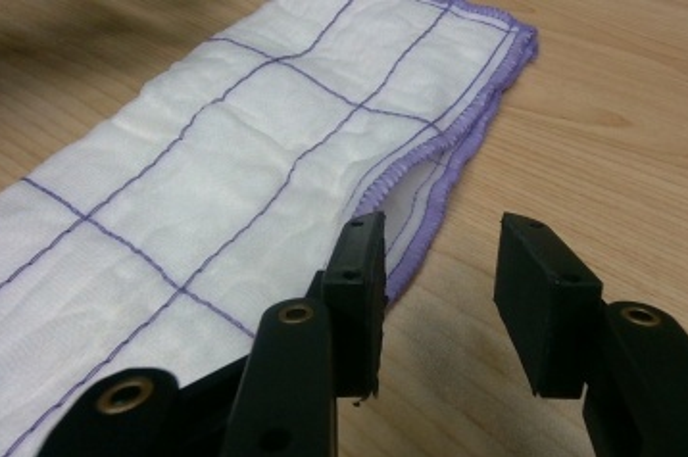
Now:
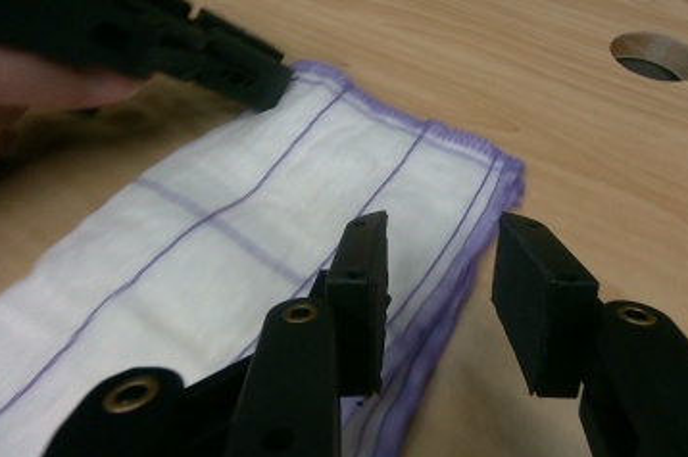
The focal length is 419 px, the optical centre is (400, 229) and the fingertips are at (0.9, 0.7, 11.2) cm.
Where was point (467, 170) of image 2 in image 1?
[489, 32]
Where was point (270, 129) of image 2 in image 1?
[315, 4]
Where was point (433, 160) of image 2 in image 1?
[459, 24]
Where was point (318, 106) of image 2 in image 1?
out of view
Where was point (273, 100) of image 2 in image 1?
out of view
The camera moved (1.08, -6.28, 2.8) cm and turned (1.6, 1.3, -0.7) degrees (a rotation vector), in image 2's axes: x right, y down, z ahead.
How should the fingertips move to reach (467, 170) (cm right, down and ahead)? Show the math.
Same point in image 1: (489, 32)
Lens distortion: small
Corrected for the turn = (489, 32) rotated by (-1.6, -1.3, 0.7) degrees = (480, 48)
Shift in y = 48 - 170 = -122 px
Pixels from centre = 48 - 229 = -181 px
Depth = (focal length * move down - pixels from centre * move ahead) / shift = (419 * (-6.28) - (-181) * 2.8) / (-122) = (-2631.32 - (-506.8)) / (-122) = -2124.52 / (-122) = 17.4 cm
Right of the camera = (x - centre x) * depth / focal length = (467 - 400) * 17.4 / 419 = 2.8 cm
Down from the camera = (y - centre y) * depth / focal length = (170 - 229) * 17.4 / 419 = -2.5 cm
Offset = (right, down, depth) - fingertips = (2.8, -2.5, 17.4) - (0.9, 0.7, 11.2) = (1.9, -3.2, 6.2) cm
Between the fingers? no
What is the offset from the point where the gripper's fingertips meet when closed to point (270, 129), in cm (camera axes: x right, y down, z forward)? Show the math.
Same point in image 1: (315, 4)
Lens distortion: small
Corrected for the turn = (315, 4) rotated by (-1.6, -1.3, 0.7) degrees = (309, 17)
Shift in y = 17 - 129 = -112 px
Pixels from centre = 17 - 229 = -212 px
Depth = (focal length * move down - pixels from centre * move ahead) / shift = (419 * (-6.28) - (-212) * 2.8) / (-112) = (-2631.32 - (-593.6)) / (-112) = -2037.72 / (-112) = 18.2 cm
Right of the camera = (x - centre x) * depth / focal length = (270 - 400) * 18.2 / 419 = -5.6 cm
Down from the camera = (y - centre y) * depth / focal length = (129 - 229) * 18.2 / 419 = -4.3 cm
Offset = (right, down, depth) - fingertips = (-5.6, -4.3, 18.2) - (0.9, 0.7, 11.2) = (-6.5, -5.0, 7.0) cm
Between the fingers? no
